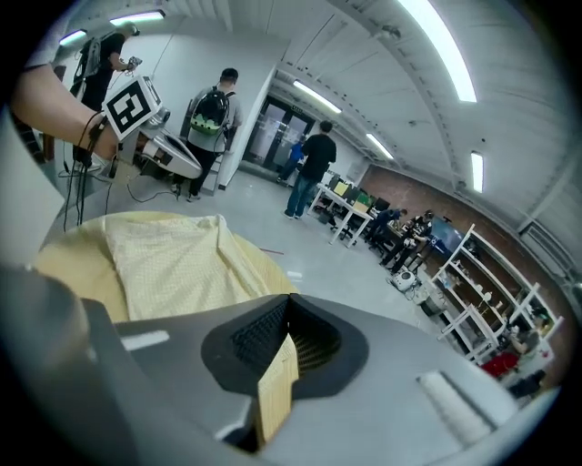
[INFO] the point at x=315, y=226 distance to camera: 293.9 cm
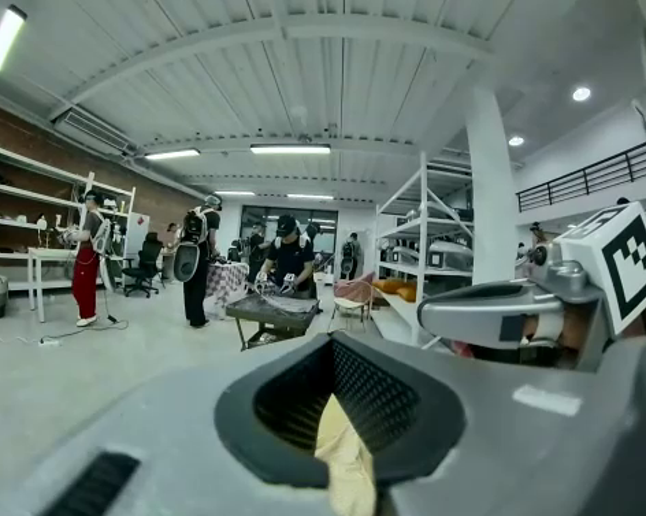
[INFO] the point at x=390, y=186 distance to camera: 485.3 cm
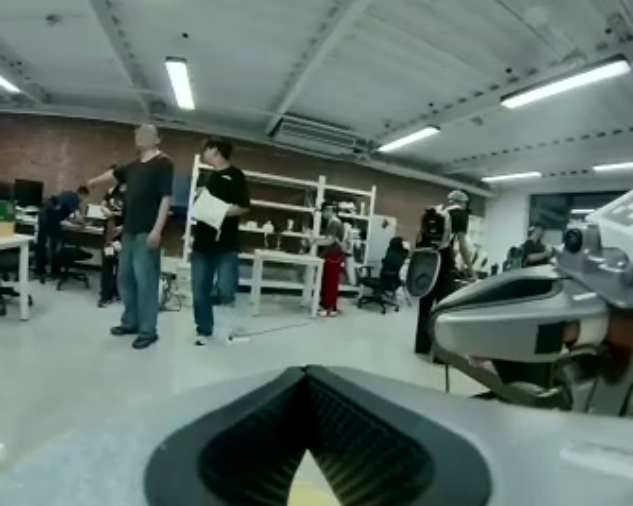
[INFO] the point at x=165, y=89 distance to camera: 340.5 cm
